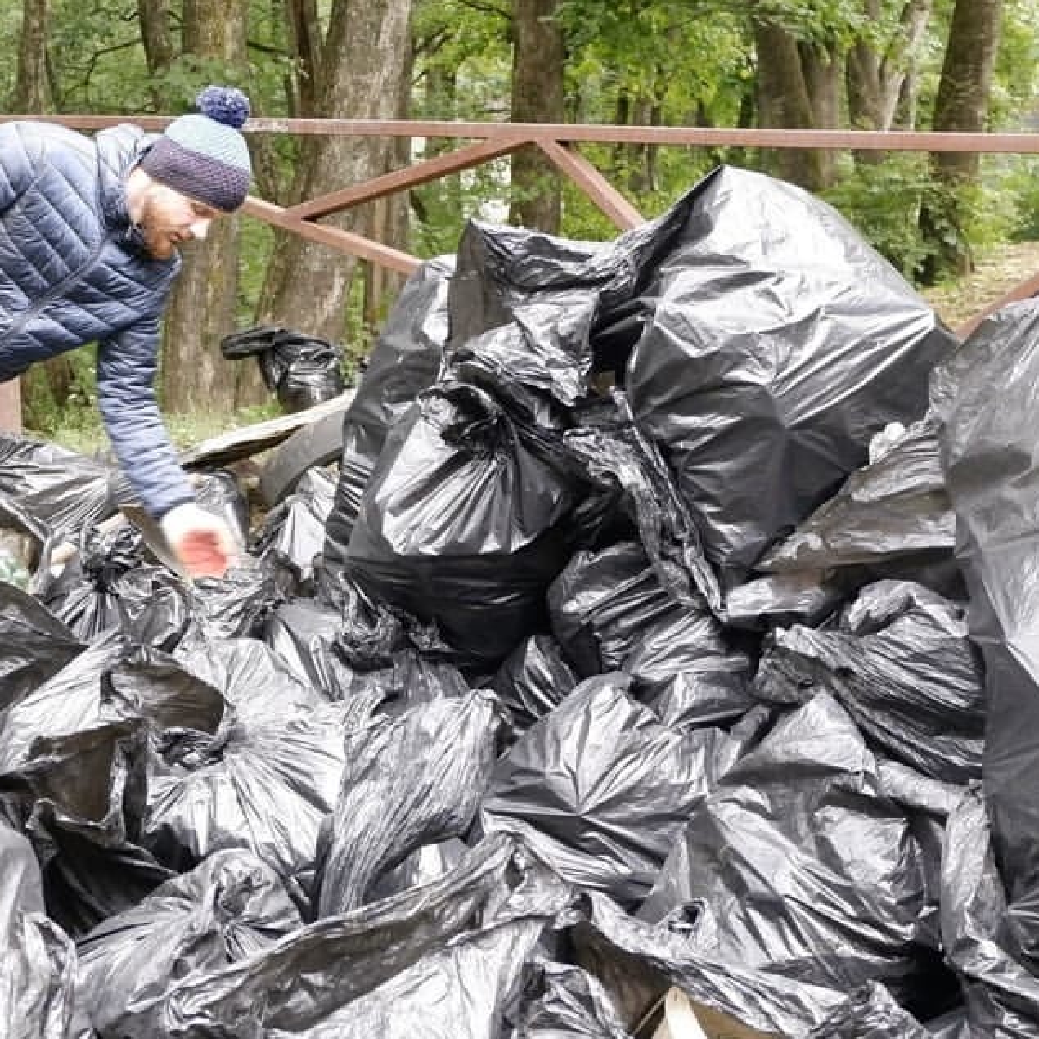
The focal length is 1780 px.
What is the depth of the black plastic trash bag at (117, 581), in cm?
376.8
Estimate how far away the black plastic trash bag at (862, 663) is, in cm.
264.1
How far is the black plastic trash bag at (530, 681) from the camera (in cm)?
333.8
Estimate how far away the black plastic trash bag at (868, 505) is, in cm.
286.9
